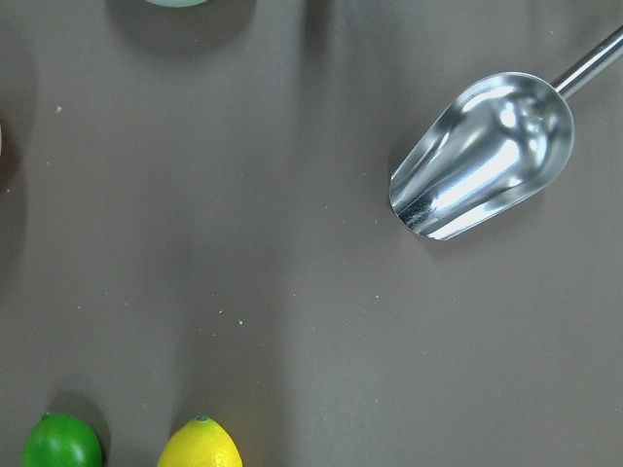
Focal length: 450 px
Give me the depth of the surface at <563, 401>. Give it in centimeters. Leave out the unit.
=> 37.7
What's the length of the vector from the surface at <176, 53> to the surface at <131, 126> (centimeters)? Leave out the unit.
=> 7.6
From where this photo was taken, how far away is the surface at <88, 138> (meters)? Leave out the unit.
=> 0.396
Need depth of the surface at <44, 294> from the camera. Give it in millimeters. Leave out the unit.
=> 391
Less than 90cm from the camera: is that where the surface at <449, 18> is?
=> Yes.
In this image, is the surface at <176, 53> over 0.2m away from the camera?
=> Yes.
